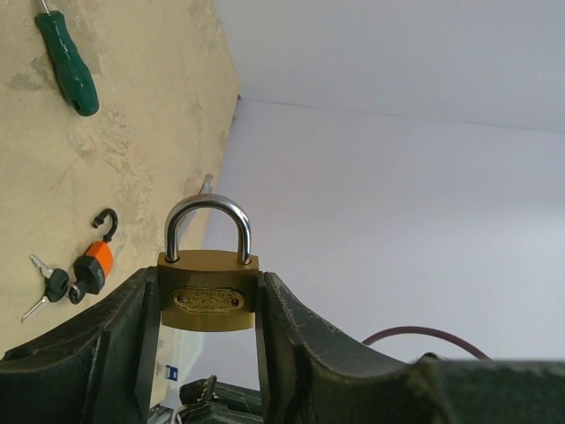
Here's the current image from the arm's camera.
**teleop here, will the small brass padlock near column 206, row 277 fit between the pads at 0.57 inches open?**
No

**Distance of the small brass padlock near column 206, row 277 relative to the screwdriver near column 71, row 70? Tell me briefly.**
That's roughly 10.5 inches.

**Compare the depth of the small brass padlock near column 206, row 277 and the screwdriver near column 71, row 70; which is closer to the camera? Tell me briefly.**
Closer: the small brass padlock

